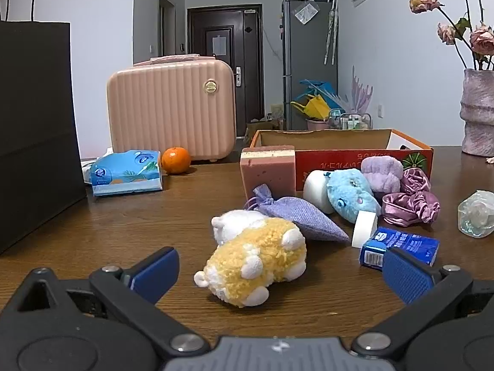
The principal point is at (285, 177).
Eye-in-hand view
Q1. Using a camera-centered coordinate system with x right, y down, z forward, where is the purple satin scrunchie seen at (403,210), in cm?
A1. (15.9, 5.1, 39.7)

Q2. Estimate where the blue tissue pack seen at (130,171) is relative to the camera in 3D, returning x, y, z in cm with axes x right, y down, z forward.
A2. (-26.7, 0.1, 52.0)

